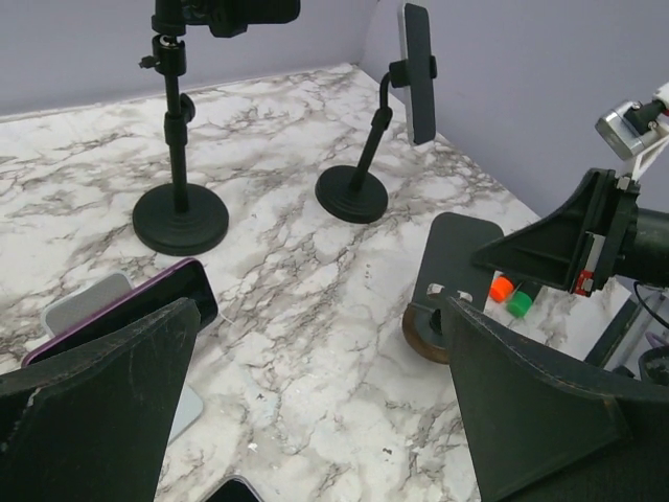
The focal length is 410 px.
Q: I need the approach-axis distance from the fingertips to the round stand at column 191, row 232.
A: 252 mm
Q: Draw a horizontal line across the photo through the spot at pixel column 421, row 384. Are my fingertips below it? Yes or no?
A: no
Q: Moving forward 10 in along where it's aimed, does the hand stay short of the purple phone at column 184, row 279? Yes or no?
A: no
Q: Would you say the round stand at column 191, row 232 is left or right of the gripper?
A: left
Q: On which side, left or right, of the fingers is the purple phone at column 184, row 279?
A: left
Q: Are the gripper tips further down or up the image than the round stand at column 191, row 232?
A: down
